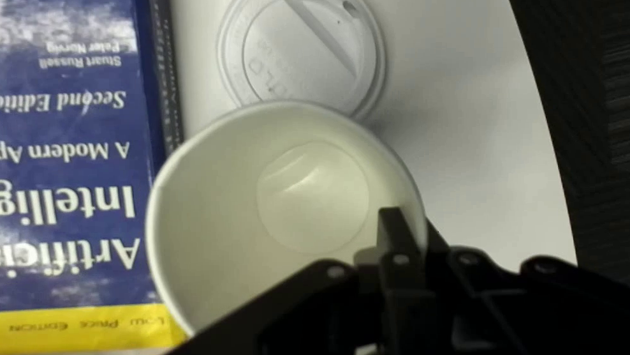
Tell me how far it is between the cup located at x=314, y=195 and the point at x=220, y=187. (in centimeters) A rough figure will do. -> Around 5 cm.
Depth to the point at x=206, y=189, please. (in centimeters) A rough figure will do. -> Around 18 cm.
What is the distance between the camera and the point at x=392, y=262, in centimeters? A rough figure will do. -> Around 13 cm.
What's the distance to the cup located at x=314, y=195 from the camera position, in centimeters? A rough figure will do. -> Around 22 cm.
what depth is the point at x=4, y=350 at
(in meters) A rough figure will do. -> Around 0.22 m.
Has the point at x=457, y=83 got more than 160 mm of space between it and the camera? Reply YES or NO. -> YES.
